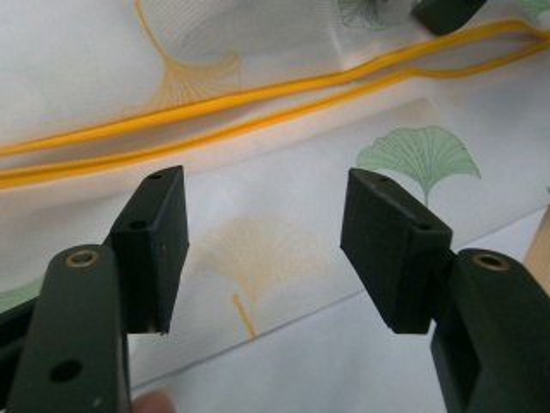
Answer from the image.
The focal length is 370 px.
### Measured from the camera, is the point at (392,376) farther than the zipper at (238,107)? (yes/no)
no

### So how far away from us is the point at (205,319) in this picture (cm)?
12.2

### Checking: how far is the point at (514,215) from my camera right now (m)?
0.176

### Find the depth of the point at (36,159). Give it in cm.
14.0

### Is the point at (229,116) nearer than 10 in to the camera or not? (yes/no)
yes

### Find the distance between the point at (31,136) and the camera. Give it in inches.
5.6

